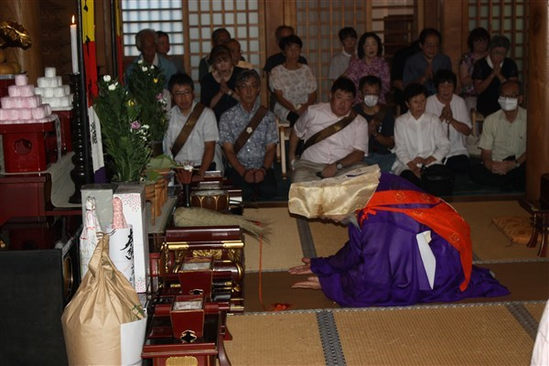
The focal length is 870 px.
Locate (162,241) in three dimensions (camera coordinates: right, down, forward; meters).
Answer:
(-0.47, 0.24, 3.61)

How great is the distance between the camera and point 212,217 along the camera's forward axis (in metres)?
4.17

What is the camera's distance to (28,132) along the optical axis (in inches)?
145

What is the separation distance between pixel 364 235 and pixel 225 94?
3680mm

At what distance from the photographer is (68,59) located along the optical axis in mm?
8656

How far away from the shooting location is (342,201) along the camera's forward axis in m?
3.82

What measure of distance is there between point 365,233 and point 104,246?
4.91 ft

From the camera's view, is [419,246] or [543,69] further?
[543,69]

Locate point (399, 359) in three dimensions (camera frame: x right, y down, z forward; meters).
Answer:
(0.47, 0.66, 3.27)

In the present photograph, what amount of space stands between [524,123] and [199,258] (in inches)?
158

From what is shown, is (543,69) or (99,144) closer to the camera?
(99,144)

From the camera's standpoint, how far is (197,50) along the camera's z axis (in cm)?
952

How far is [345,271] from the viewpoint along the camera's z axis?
406cm

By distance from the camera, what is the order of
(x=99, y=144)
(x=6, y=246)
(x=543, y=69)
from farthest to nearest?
(x=543, y=69)
(x=99, y=144)
(x=6, y=246)

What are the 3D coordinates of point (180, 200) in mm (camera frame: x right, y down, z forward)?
(-481, 91, 4449)

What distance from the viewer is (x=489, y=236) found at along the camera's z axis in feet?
16.3

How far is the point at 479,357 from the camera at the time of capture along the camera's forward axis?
129 inches

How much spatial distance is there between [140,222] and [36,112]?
37.1 inches

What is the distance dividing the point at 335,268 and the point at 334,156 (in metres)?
2.21

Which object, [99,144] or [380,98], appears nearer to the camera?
[99,144]

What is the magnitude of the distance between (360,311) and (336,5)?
6222 millimetres

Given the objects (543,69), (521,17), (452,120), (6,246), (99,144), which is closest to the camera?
(6,246)

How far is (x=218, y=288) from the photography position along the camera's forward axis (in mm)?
3559
